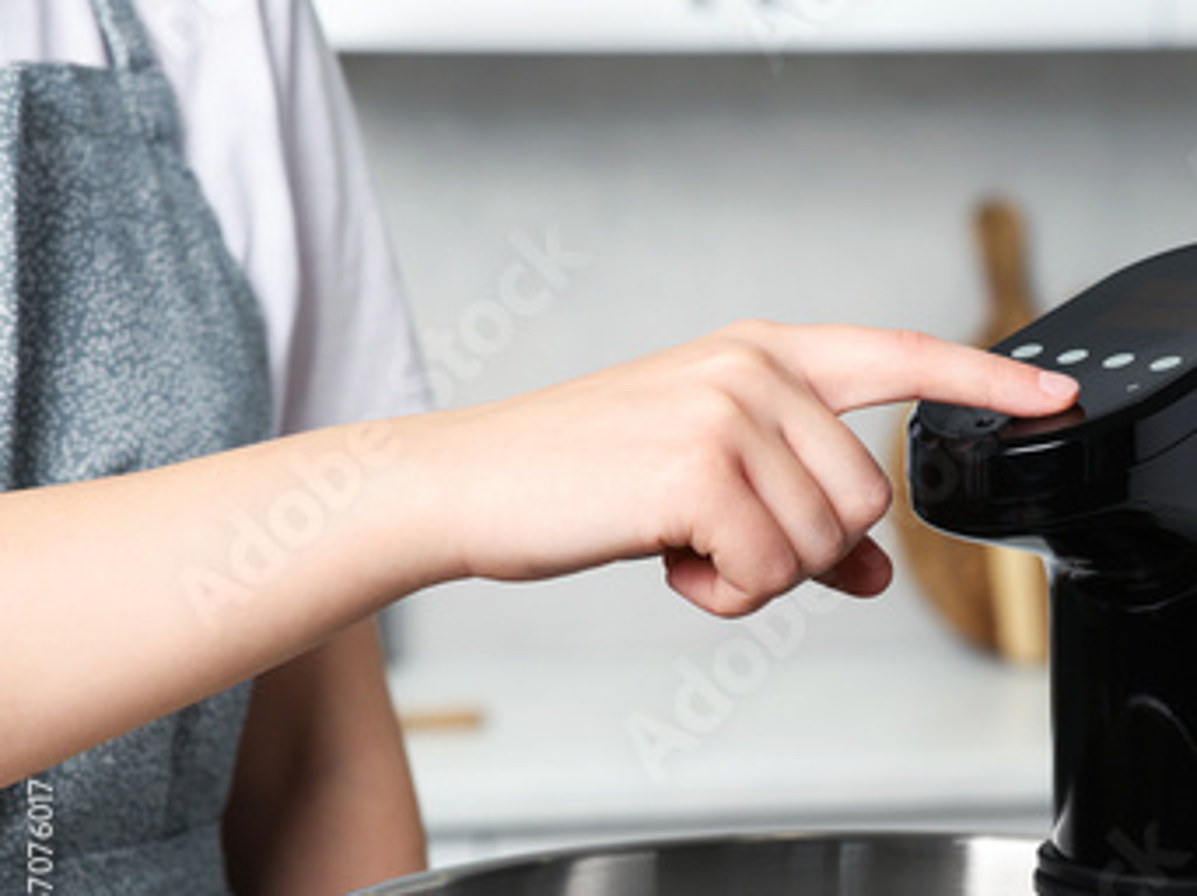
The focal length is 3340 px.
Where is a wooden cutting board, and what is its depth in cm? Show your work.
Position in the image: (960, 565)
Edge pixels: (978, 645), (992, 201)
Size in pixels = √((992 − 978)² + (645 − 201)²) = 444 px
Physical size ≈ 37.7 cm
Depth = focal length × physical size ÷ size in pixels = 3340 × 37.7 ÷ 444 = 283.6 cm
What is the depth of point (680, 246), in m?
2.86
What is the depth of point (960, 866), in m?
0.96
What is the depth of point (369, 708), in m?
1.32
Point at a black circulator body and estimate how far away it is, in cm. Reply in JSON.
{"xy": [1177, 642], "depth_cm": 87.9}
